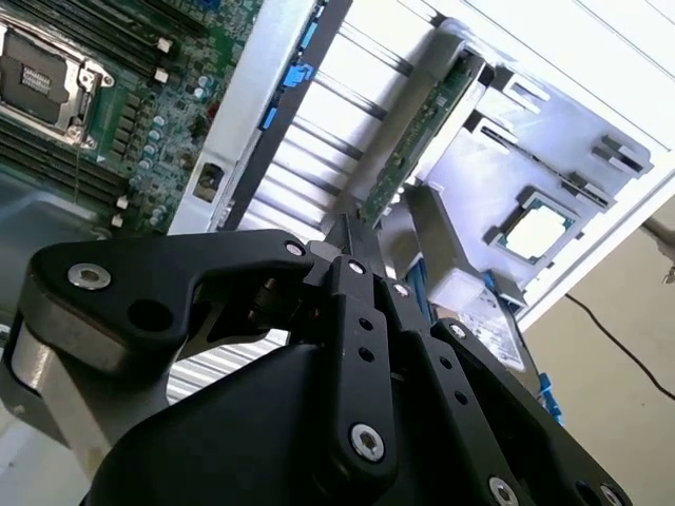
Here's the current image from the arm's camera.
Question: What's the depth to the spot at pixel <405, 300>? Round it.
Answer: 0.12 m

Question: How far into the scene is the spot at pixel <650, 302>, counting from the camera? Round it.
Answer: 1.50 m

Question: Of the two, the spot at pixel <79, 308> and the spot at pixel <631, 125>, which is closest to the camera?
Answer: the spot at pixel <79, 308>

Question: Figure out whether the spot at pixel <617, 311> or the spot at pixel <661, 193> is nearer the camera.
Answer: the spot at pixel <661, 193>

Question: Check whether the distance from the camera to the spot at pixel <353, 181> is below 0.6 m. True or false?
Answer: true

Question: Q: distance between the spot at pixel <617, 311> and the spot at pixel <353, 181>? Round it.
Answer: 1.55 m

